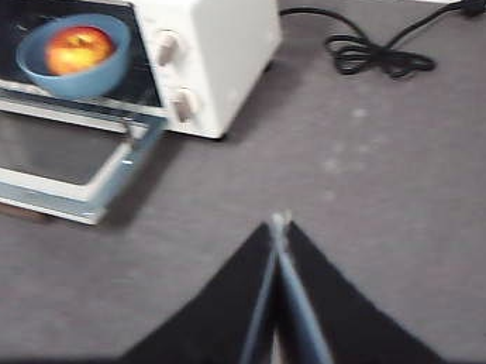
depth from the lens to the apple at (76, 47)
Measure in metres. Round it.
Roughly 0.69m from the viewpoint.
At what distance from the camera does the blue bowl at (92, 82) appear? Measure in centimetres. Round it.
Roughly 68cm from the viewpoint.
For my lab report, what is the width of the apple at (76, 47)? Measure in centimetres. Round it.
Around 5cm across.
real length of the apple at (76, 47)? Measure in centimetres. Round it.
It comes to about 8cm.
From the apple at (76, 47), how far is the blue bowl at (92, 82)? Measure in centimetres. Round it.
Approximately 4cm.
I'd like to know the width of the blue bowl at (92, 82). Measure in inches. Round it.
It's about 5in across.
